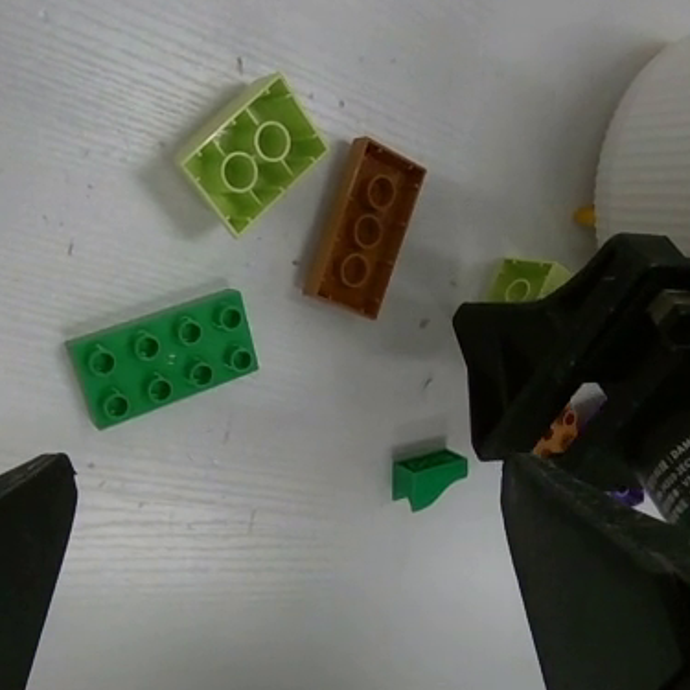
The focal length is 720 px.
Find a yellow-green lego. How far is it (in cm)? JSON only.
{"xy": [258, 146], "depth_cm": 24.7}
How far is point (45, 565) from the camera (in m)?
0.14
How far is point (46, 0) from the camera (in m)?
0.22
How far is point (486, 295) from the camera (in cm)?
33.4
